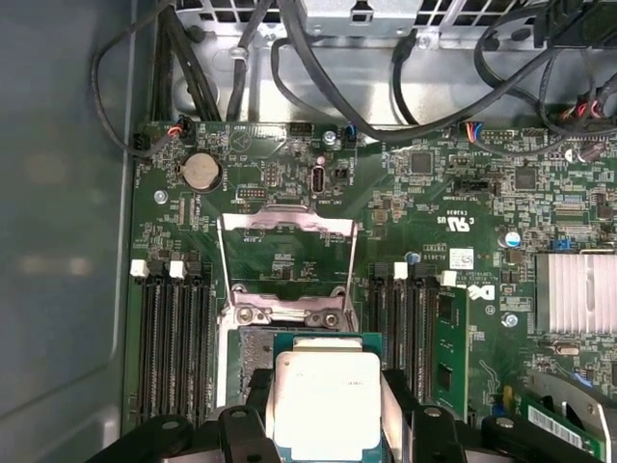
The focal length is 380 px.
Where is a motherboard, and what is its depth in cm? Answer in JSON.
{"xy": [444, 246], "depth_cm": 21.1}
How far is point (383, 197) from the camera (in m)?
0.213
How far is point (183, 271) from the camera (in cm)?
19.7
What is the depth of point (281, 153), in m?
0.216
